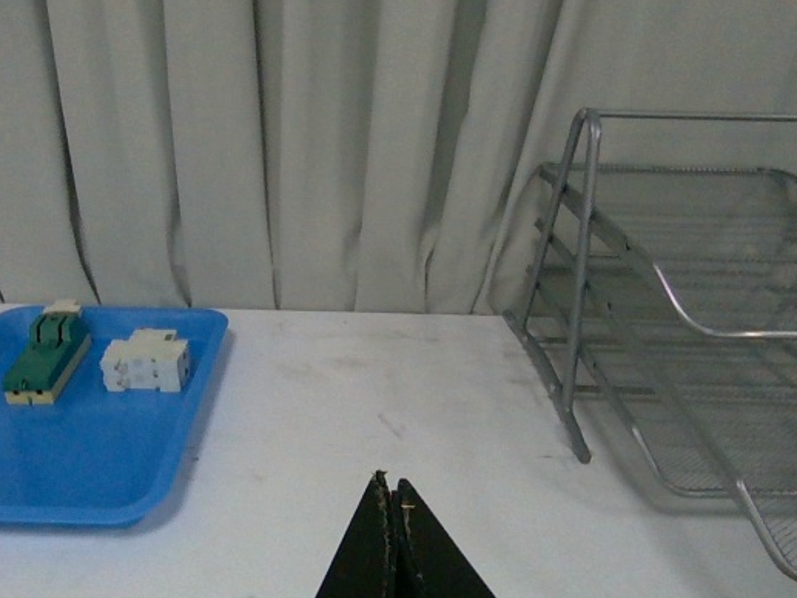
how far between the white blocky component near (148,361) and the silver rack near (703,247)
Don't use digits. Twenty-four inches.
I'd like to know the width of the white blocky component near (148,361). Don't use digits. Three inches.
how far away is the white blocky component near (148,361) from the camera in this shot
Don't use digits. Twenty-three inches.
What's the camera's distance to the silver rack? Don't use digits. Twenty-seven inches.
